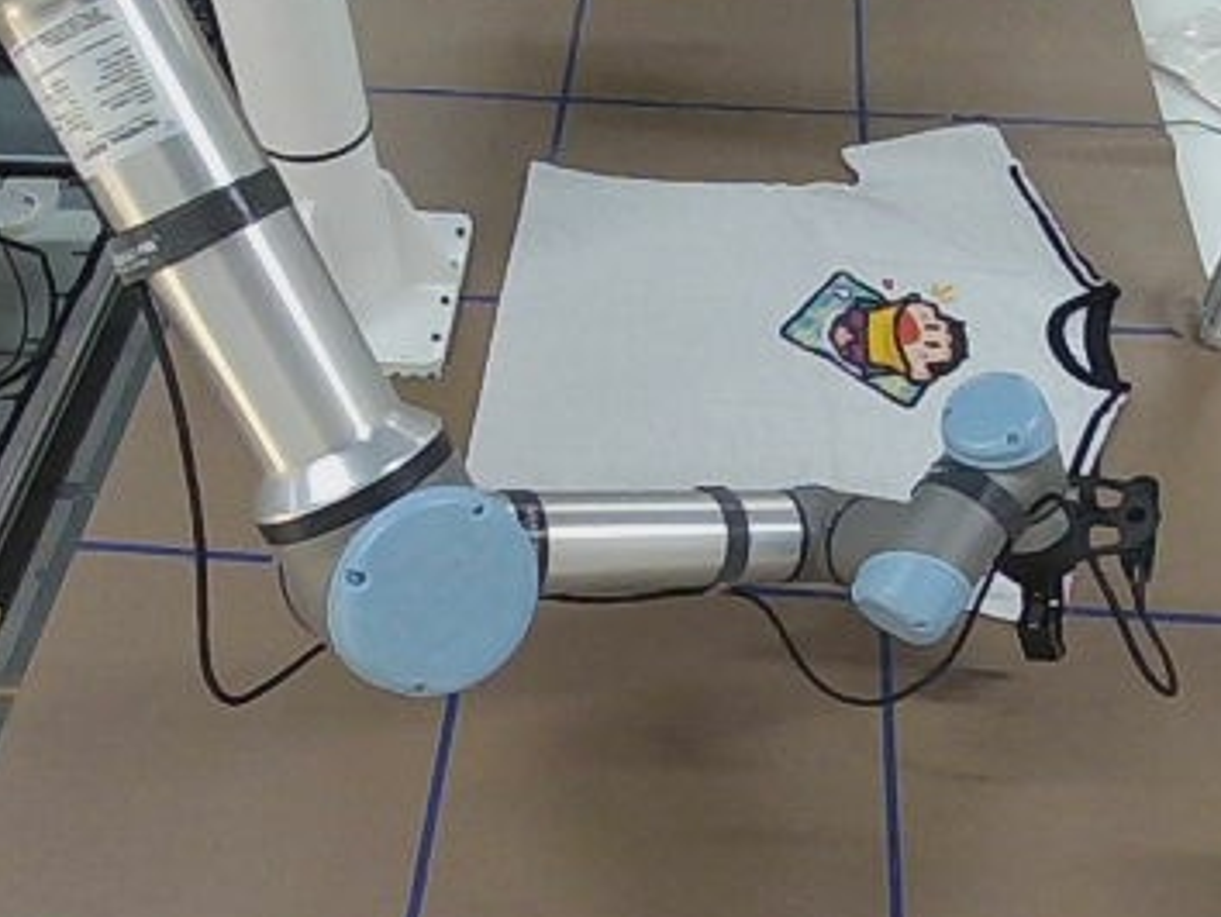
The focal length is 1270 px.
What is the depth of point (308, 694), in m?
1.18
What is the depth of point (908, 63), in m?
1.77
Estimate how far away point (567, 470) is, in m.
1.33
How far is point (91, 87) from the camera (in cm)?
58.1
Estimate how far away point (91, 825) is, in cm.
109.7
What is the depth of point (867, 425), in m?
1.36
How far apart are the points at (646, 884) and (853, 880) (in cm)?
17.4
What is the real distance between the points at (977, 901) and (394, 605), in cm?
61.7
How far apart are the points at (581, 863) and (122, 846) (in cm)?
39.2
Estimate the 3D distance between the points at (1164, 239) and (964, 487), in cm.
85.9
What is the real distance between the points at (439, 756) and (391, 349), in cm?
51.7
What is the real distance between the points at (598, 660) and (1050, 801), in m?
0.42
